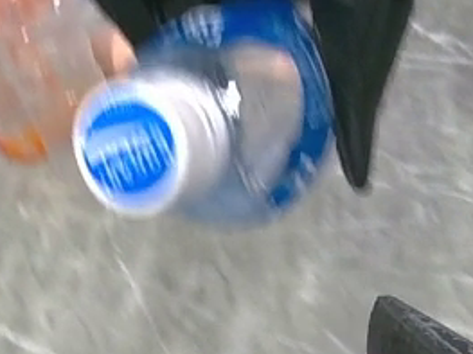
**Suppose the planner flips the frame vertically. Which side, left or right, holds the white cap at 150,132?**
left

**If a lidar swept both from the same distance, which of the white cap at 150,132 or the bottle at 214,132 would it hit with fewer beams?**
the white cap

**Compared with the bottle at 214,132, is the white cap at 150,132 the object that calls for a wider grip from the robot hand?**
no

